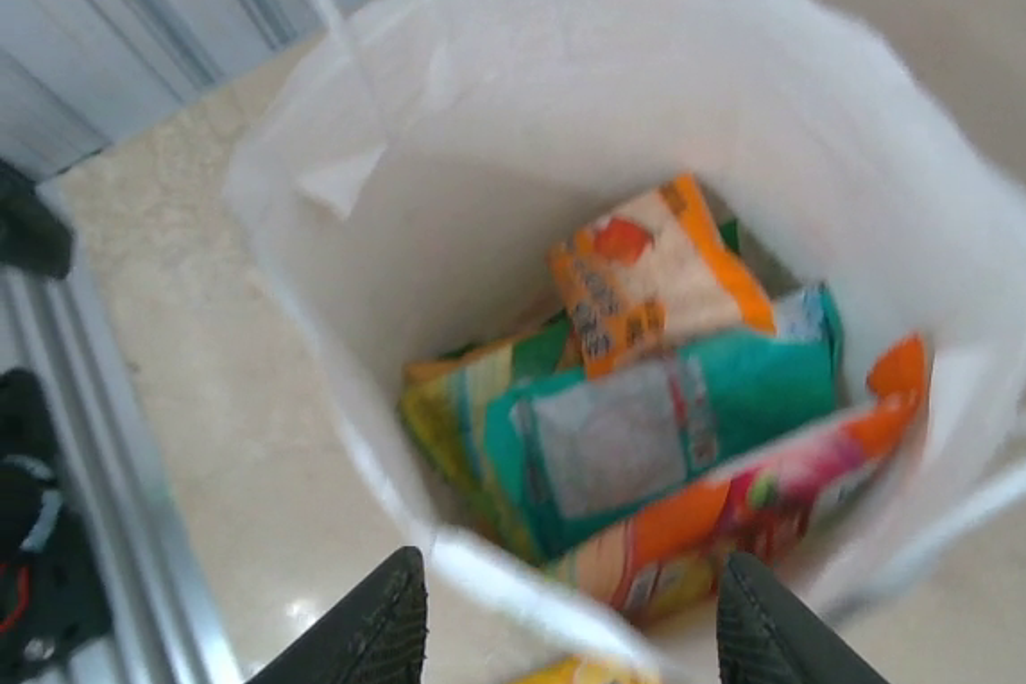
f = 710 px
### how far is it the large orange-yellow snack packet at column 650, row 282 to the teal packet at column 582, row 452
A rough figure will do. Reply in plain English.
Approximately 0.08 m.

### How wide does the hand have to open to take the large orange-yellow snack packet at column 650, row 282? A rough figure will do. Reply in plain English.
Maybe 0.07 m.

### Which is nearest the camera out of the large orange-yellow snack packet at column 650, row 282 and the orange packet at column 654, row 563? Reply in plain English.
The orange packet.

